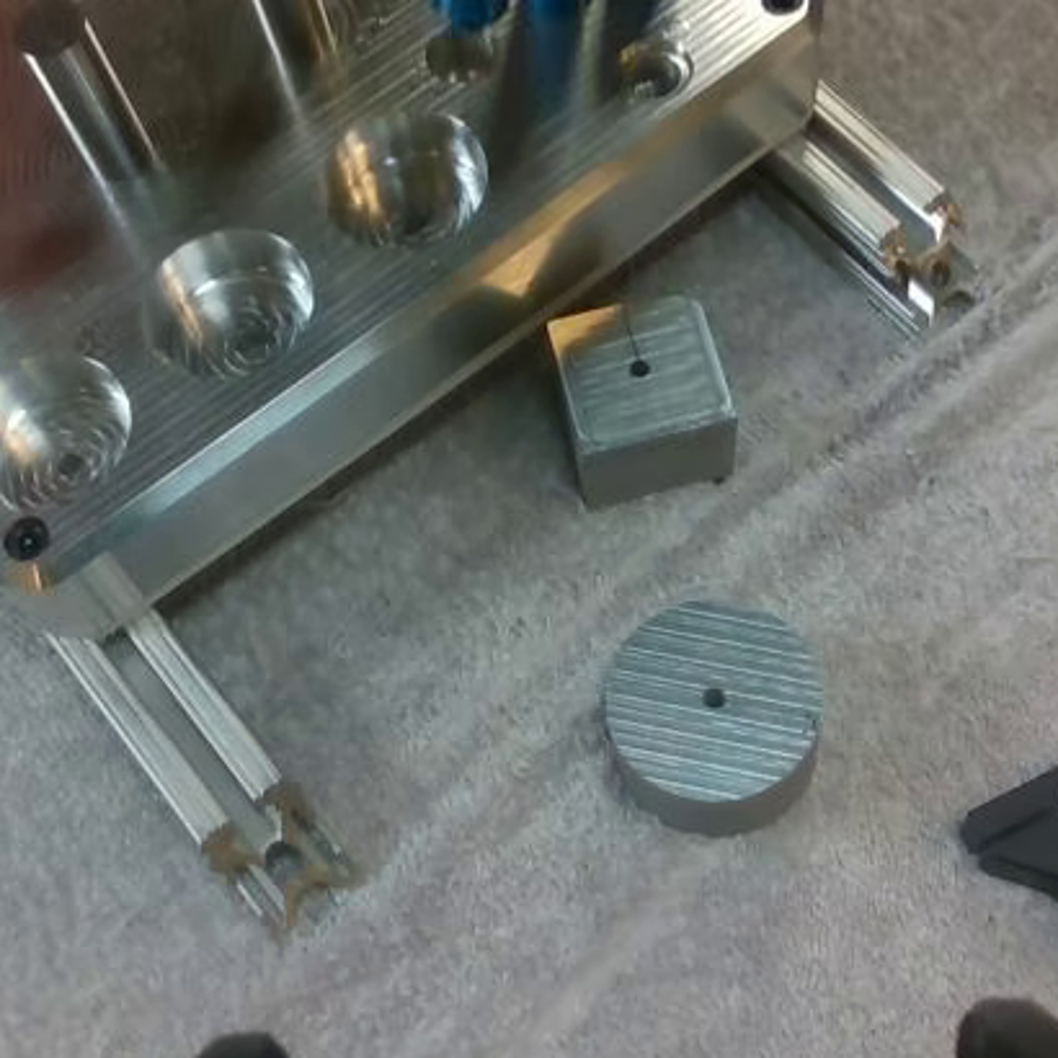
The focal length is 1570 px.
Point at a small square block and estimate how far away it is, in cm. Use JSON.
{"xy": [646, 390], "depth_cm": 38.6}
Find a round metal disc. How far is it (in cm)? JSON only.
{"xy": [716, 687], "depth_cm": 35.7}
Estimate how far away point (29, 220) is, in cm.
38.8
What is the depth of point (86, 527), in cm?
35.5
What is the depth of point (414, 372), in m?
0.39
